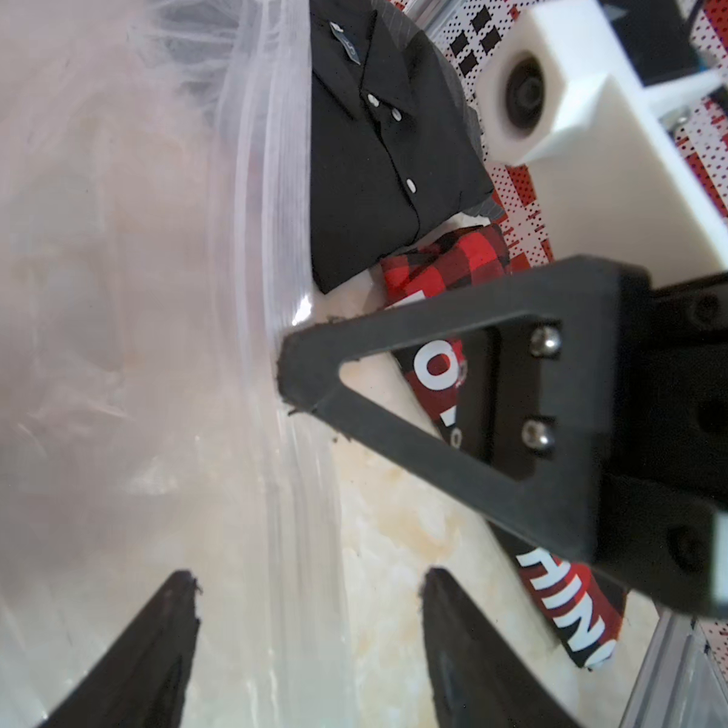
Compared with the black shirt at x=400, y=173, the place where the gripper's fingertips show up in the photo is lower.
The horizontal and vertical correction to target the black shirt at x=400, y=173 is 79 mm to the right and 64 mm up.
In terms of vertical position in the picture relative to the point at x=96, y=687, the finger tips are further up.
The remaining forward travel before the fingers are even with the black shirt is 310 mm.
